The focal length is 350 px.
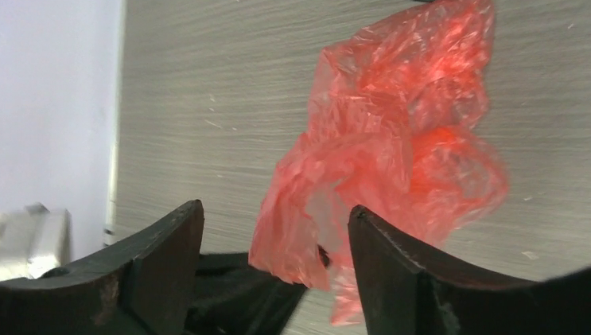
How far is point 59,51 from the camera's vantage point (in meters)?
0.62

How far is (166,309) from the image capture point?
10.2 cm

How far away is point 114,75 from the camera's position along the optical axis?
2.142 ft

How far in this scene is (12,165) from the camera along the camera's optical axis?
22.37 inches

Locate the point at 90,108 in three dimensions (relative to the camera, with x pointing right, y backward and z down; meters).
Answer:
(-0.417, -0.678, -0.120)

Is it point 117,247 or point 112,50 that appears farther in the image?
point 112,50

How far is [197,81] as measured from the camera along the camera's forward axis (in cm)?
53.6

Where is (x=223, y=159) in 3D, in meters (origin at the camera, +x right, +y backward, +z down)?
(-0.107, -0.504, -0.012)

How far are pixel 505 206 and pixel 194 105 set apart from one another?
43.4cm

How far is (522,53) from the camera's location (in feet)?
1.06

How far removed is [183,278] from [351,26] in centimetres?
36.8

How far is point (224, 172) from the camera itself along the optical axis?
1.643 ft

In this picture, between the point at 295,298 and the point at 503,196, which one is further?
the point at 503,196

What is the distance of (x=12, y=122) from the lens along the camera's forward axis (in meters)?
0.56

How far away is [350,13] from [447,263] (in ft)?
1.26

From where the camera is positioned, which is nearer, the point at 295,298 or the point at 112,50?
the point at 295,298

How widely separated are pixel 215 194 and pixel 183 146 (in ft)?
0.34

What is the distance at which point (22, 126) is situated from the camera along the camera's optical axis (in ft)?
1.90

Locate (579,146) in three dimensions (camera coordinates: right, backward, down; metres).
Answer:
(0.241, -0.300, -0.018)

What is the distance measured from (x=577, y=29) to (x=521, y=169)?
126mm

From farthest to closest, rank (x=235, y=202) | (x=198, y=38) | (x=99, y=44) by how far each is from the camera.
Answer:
(x=99, y=44), (x=198, y=38), (x=235, y=202)

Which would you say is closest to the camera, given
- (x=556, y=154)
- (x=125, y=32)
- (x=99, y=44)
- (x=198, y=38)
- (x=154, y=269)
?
(x=154, y=269)

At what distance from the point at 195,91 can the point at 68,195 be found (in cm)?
35.6
